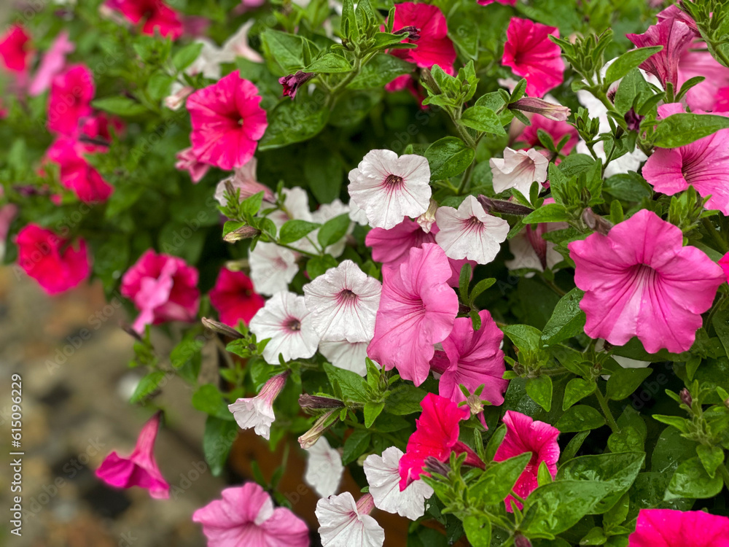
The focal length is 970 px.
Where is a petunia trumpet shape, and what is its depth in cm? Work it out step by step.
Position in the image: (644, 284)
Edges: (568, 246), (703, 311)
Size in pixels = sqrt((703 - 568)**2 + (311 - 246)**2) = 150 px
True size ~ 7.2 cm
Depth = focal length * true size / size in pixels = 970 * 7.2 / 150 = 46.6 cm
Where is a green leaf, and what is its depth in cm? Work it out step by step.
Position in the image: (580, 419)
Edges: (555, 424), (602, 416)
Size in pixels = sqrt((602 - 555)**2 + (424 - 416)**2) = 48 px
True size ~ 2.5 cm
Depth = focal length * true size / size in pixels = 970 * 2.5 / 48 = 50.5 cm
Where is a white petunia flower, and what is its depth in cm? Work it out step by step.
Position in the image: (391, 187)
Edges: (349, 190), (429, 184)
Size in pixels = sqrt((429 - 349)**2 + (190 - 184)**2) = 80 px
True size ~ 4.3 cm
Depth = focal length * true size / size in pixels = 970 * 4.3 / 80 = 52.1 cm
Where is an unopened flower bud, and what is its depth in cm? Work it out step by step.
Position in the image: (542, 108)
Edges: (511, 103), (568, 114)
Size in pixels = sqrt((568 - 511)**2 + (114 - 103)**2) = 58 px
True size ~ 3.2 cm
Depth = focal length * true size / size in pixels = 970 * 3.2 / 58 = 53.5 cm
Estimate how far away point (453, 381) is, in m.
0.50
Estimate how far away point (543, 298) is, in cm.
57.0
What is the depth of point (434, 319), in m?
0.48
